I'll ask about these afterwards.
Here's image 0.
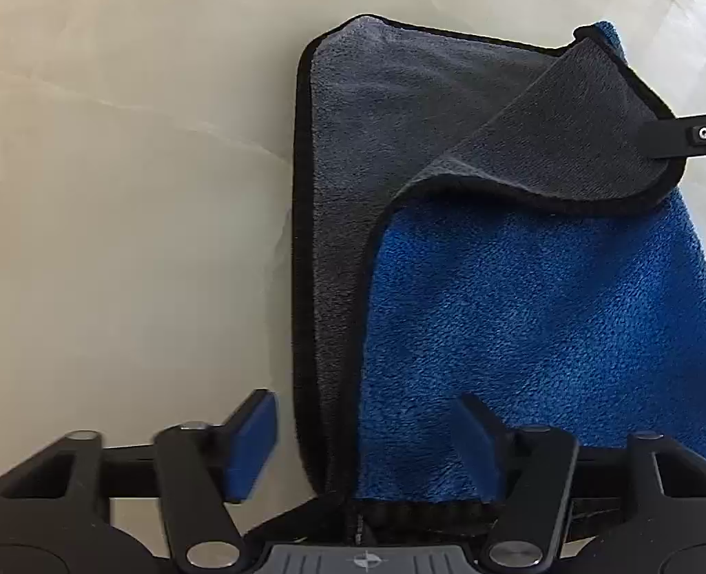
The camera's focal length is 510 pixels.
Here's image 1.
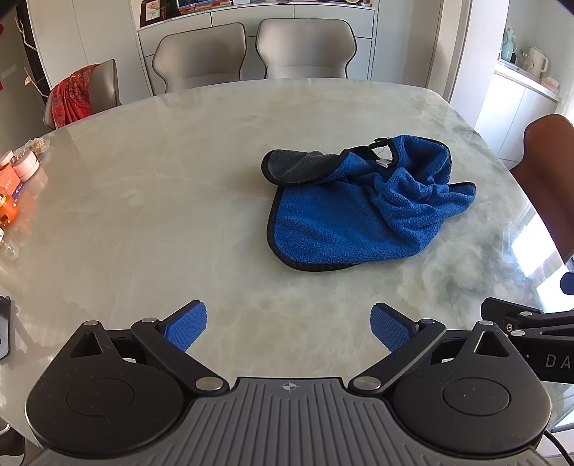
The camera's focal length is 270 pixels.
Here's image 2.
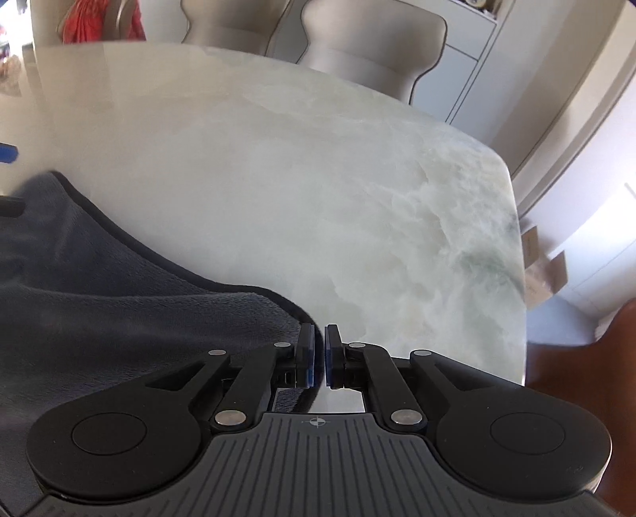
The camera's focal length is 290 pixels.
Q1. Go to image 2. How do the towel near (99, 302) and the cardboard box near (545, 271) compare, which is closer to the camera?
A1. Closer: the towel

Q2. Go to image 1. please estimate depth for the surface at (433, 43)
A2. Close to 104.8 centimetres.

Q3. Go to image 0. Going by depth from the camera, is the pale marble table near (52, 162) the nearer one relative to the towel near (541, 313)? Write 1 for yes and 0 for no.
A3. 0

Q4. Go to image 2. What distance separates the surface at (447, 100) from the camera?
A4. It's about 96.1 centimetres away.

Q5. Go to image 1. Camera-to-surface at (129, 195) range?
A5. It's roughly 39.0 centimetres from the lens.

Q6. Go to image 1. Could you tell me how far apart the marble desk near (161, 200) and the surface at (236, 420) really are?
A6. About 39.0 centimetres.

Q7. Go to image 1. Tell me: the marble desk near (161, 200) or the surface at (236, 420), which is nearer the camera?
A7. Pretty sure it's the surface at (236, 420).

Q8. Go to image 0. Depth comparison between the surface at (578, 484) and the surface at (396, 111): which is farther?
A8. The surface at (396, 111) is farther.

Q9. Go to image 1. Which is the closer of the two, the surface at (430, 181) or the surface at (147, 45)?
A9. The closer one is the surface at (430, 181).

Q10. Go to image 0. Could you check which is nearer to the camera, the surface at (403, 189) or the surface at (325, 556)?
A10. Going with the surface at (325, 556).

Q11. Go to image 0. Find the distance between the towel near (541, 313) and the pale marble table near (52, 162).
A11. Around 24.6 centimetres.

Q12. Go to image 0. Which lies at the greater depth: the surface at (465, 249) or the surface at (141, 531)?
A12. The surface at (465, 249) sits farther back.

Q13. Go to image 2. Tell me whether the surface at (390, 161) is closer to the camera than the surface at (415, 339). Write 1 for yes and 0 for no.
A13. 0

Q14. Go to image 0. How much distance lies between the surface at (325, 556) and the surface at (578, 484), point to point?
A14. I get 5.2 centimetres.

